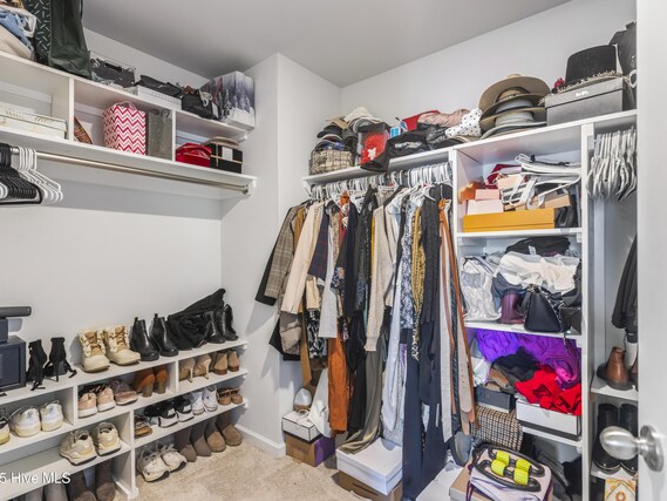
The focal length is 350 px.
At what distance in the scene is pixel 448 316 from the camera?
156cm

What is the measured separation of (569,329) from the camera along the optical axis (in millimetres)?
1393

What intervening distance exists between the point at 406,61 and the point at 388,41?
272 mm

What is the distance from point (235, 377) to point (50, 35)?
79.1 inches

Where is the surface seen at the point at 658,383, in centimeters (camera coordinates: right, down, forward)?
(51, 21, 54)

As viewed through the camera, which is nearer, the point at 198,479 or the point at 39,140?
the point at 39,140

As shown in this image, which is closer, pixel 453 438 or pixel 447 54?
pixel 453 438

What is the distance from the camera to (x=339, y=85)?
2562 mm

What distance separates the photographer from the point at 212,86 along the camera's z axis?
228 centimetres

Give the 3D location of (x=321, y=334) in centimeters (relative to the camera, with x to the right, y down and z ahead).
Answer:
(-6, 45, 188)

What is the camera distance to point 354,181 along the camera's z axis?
210 centimetres

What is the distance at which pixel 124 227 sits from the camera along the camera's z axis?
2073mm

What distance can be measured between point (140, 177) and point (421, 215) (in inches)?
63.1

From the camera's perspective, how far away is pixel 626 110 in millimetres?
1326

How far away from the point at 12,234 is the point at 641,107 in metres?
2.34

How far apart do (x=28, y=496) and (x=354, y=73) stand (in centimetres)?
286

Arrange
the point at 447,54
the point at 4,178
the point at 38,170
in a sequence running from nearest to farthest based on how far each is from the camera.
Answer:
the point at 4,178 → the point at 38,170 → the point at 447,54

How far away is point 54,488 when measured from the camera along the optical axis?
160cm

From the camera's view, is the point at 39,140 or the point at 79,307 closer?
the point at 39,140

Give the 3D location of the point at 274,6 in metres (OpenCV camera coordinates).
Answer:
(-0.29, -1.21, 1.74)

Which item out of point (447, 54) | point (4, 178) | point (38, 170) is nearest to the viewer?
point (4, 178)

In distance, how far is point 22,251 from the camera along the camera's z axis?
5.64 feet

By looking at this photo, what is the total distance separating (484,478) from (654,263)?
1255 mm
